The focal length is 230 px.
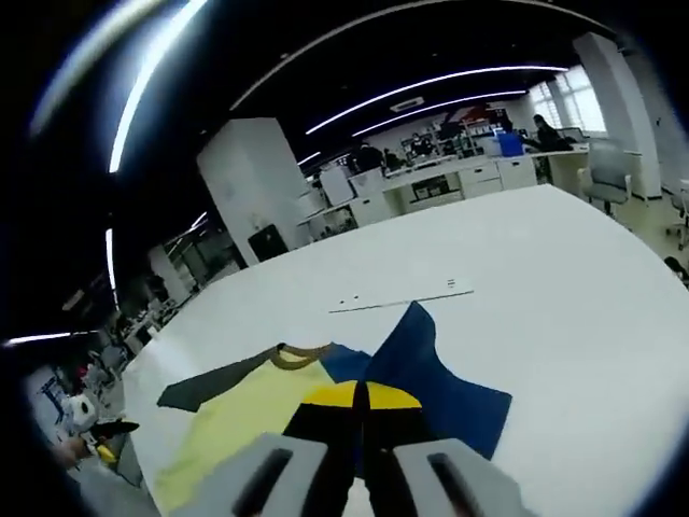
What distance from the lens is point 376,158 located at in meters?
3.77

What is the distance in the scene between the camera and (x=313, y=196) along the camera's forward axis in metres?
2.43

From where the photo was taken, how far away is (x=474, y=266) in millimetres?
399

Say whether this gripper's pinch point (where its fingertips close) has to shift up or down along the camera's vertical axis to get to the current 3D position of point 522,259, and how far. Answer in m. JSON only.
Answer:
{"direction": "up", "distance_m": 0.087}

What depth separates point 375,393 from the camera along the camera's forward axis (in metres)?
0.09

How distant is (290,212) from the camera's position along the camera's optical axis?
2.77m

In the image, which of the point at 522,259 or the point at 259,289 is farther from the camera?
the point at 259,289

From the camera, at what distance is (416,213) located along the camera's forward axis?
0.89 meters

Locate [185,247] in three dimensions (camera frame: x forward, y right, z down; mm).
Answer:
(4587, -4380, -733)

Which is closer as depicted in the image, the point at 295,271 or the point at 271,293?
the point at 271,293

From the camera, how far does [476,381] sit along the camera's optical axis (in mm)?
205

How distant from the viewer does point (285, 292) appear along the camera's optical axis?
0.69 meters

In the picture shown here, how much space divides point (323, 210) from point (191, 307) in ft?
5.61

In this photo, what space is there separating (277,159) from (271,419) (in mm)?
3173

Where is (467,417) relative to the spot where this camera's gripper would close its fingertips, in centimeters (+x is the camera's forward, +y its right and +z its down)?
(2.2, 8.4, 6.6)

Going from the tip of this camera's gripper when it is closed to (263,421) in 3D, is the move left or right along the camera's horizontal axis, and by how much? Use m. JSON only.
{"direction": "left", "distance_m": 0.144}

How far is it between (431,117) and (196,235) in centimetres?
662.5

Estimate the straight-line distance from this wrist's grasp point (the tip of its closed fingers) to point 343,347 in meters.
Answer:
0.22

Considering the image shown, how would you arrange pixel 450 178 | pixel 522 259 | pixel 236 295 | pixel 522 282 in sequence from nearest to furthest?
pixel 522 282 → pixel 522 259 → pixel 236 295 → pixel 450 178

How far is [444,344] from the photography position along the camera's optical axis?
0.28m

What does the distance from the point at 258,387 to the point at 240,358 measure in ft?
0.51

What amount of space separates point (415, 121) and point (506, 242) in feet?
19.50

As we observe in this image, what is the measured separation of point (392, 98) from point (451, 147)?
72.91 inches

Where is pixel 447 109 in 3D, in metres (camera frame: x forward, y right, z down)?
(4.241, 2.276, -4.183)

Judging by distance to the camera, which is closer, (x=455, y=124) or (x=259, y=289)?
(x=259, y=289)

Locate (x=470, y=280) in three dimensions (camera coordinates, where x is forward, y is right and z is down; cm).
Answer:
(36.8, 20.3, 0.9)

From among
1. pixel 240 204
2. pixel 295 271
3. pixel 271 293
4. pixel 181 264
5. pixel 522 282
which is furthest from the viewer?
pixel 181 264
